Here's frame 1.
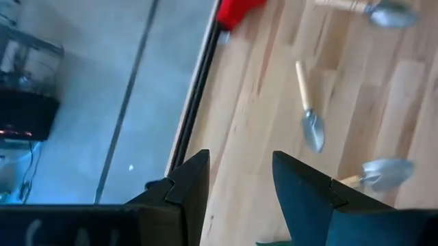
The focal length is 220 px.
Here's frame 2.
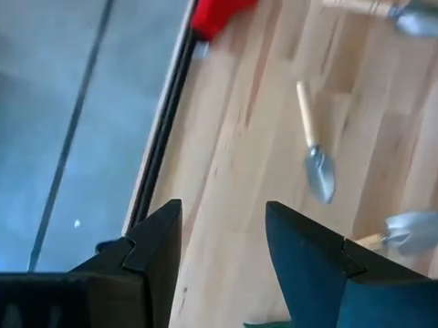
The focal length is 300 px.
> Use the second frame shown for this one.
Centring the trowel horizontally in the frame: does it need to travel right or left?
left
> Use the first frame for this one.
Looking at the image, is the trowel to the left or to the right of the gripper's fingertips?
right
